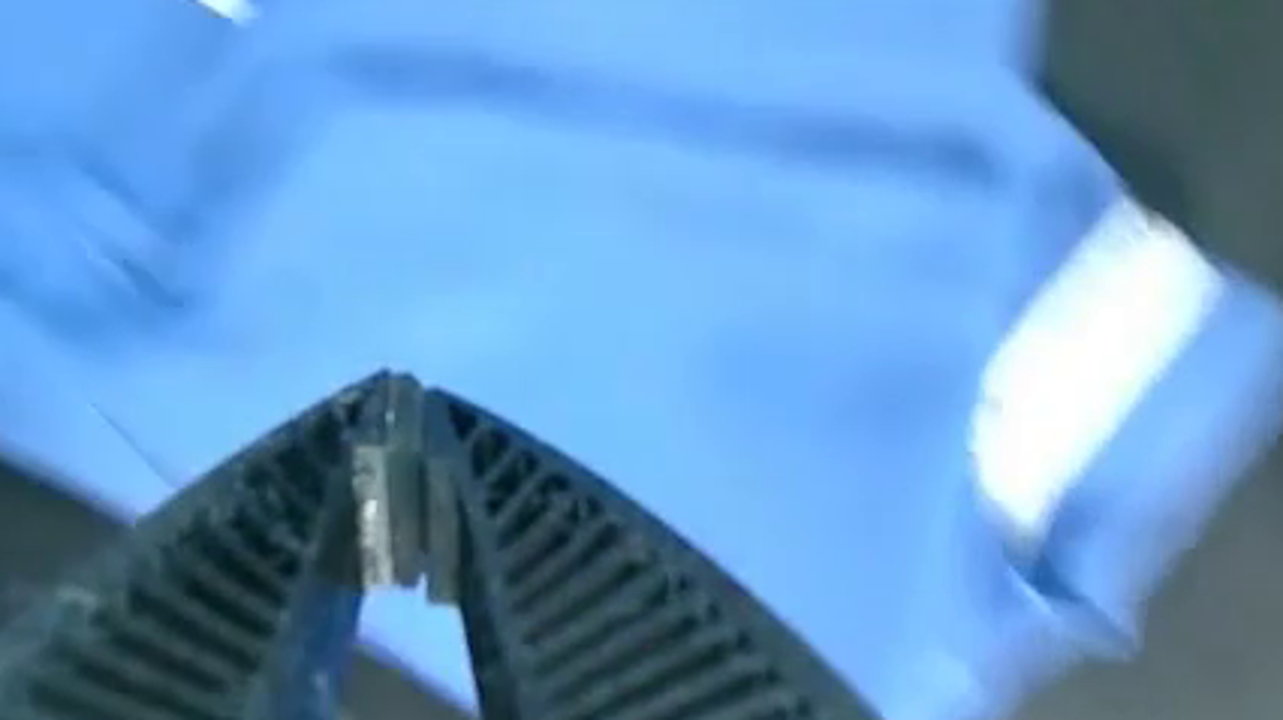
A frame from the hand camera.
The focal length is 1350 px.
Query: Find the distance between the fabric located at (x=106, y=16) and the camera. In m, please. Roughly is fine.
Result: 0.19 m
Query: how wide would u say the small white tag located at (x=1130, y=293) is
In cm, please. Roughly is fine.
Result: 2 cm
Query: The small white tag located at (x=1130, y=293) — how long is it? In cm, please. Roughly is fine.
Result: 5 cm
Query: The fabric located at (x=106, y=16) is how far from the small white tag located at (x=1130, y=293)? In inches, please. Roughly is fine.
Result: 6 in
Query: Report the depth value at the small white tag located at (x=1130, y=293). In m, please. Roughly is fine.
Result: 0.21 m
